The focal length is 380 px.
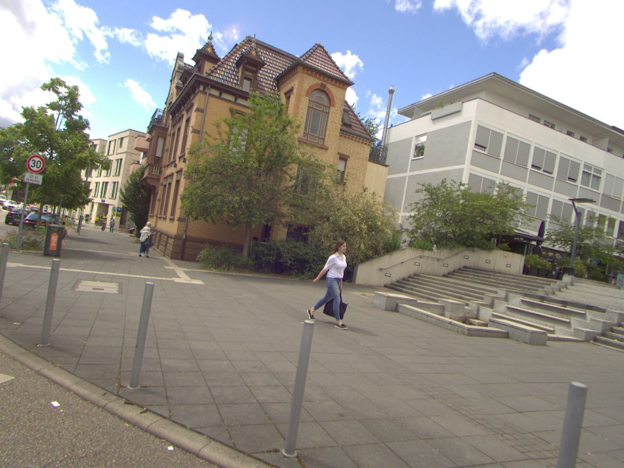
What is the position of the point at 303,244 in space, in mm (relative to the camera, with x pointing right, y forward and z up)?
(-444, 18404, -476)

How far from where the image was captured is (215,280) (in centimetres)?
1282

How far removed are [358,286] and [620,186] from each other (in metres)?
30.6

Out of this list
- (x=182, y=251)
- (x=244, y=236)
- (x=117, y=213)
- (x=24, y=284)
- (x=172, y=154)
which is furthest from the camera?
(x=117, y=213)

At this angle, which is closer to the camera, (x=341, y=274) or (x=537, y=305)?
(x=341, y=274)

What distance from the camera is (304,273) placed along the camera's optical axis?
1809 centimetres

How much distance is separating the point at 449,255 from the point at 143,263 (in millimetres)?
14891

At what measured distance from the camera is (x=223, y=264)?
16472mm

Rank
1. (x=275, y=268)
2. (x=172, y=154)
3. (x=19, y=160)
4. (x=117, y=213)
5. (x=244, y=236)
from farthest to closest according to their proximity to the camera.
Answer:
(x=117, y=213) > (x=172, y=154) > (x=244, y=236) > (x=275, y=268) > (x=19, y=160)

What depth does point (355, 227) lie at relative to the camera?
705 inches

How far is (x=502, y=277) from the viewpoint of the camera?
1838cm

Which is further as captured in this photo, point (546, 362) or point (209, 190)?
point (209, 190)

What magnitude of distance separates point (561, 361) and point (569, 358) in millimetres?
539

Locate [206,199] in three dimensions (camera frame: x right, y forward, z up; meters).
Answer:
(-4.41, 15.80, 1.36)

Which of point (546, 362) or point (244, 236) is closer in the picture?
point (546, 362)

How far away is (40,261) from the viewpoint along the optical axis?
11.2 meters

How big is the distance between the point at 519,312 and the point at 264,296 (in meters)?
8.70

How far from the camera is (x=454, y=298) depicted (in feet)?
51.8

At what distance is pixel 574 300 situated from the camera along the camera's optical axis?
14503 mm

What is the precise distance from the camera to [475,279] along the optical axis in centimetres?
1897

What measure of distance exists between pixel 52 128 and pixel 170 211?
8985mm

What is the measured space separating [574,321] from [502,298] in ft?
9.00

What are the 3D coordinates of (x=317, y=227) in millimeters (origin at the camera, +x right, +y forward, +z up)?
(235, 18641, 292)
